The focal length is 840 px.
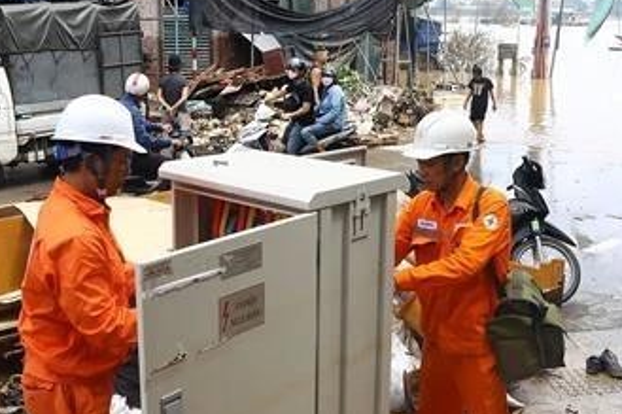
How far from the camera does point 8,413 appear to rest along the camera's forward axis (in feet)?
14.8

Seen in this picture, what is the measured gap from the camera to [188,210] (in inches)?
131

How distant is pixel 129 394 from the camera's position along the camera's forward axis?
14.1ft

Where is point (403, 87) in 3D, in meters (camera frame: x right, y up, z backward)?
(2.35, 3.00, -21.03)

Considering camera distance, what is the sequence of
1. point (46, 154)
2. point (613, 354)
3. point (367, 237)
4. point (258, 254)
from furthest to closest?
point (46, 154) > point (613, 354) > point (367, 237) > point (258, 254)

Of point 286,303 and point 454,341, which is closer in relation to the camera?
point 286,303

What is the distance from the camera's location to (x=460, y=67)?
29.9 meters

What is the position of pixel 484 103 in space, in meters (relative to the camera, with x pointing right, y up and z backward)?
(3.14, 1.87, -14.95)

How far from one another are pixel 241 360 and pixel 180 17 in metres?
16.9

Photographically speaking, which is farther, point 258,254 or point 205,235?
point 205,235

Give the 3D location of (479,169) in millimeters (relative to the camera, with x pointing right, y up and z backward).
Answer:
(2633, 589, -12973)

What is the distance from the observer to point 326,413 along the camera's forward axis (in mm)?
2920

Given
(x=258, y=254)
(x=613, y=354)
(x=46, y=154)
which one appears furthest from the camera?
(x=46, y=154)

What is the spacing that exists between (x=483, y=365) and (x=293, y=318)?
3.73 ft

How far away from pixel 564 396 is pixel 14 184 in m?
8.45

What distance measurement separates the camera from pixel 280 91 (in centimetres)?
1676

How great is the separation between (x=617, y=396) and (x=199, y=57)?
1546 centimetres

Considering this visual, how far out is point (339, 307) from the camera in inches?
113

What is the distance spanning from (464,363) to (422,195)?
0.73 meters

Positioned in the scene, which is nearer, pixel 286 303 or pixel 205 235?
pixel 286 303

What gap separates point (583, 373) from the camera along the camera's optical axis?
17.9ft

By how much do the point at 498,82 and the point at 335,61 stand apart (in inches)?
432

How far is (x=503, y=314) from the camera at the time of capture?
3425 mm
